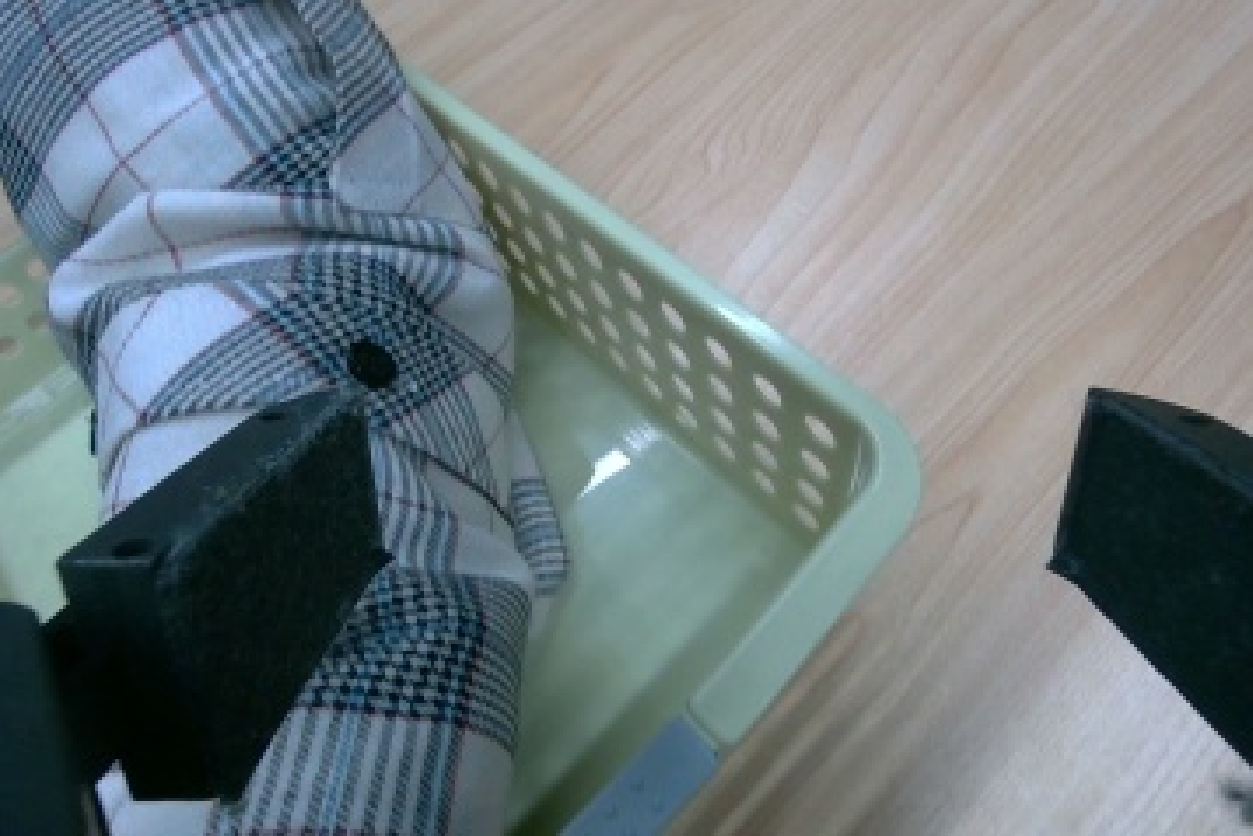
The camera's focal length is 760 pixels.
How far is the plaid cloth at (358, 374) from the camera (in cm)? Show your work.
Actual size ≈ 9.9 cm
Edges: (94, 458), (511, 326)
Size in pixels = sqrt((511 - 94)^2 + (458 - 326)^2) = 437 px
Depth = focal length * actual size / size in pixels = 760 * 9.9 / 437 = 17.2 cm
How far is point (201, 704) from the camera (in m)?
0.063
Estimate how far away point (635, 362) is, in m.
0.223
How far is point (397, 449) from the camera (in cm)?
16.1
